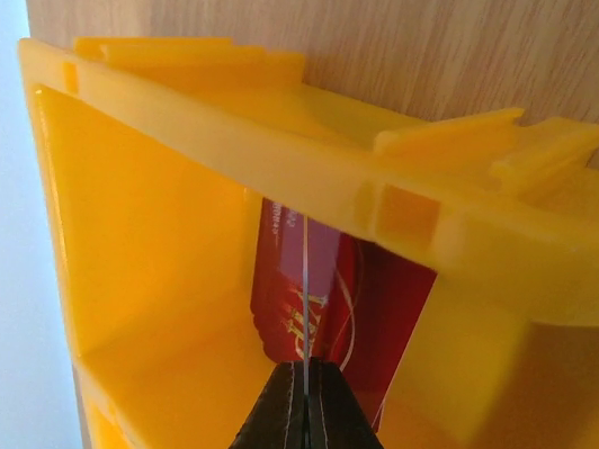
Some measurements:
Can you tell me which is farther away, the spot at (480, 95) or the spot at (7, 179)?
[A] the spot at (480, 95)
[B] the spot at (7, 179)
[B]
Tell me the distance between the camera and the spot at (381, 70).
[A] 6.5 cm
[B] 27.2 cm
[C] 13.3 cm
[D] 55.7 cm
[C]
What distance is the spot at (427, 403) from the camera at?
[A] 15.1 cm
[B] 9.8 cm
[A]
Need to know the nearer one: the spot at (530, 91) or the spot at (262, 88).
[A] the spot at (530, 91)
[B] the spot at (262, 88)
[A]
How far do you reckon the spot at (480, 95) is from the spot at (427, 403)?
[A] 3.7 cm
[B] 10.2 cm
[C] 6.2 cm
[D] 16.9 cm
[B]
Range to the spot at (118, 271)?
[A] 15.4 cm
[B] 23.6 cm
[A]
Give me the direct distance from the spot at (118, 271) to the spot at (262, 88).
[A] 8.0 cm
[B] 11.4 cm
[A]
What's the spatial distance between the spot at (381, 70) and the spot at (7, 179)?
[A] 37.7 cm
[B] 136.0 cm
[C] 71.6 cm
[A]
